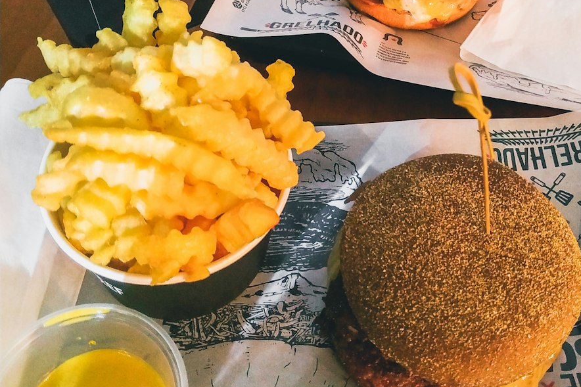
The crinkled fry at pixel (160,152) is how far from the camera? Use m. Use a full sentence.
The crinkled fry at pixel (160,152) appears at a camera distance of 0.284 m.
What's the camera's distance to the black paper cup at pixel (175,288)? Use m. Use a full sentence.
Along the camera's viewing axis, the black paper cup at pixel (175,288) is 0.330 m out.
The black paper cup at pixel (175,288): how wide? Use m. Use a full sentence.
To fit around the black paper cup at pixel (175,288), the fingers should spread 0.088 m.
Depth estimate for the burger with brioche bun at pixel (452,291), please. Use m. Use a full sentence.
Measured from the camera, the burger with brioche bun at pixel (452,291) is 0.338 m away.
What would a ruler say the crinkled fry at pixel (160,152) is, lengthwise? Use m. Use a full sentence.
Tip to tip, the crinkled fry at pixel (160,152) measures about 0.078 m.
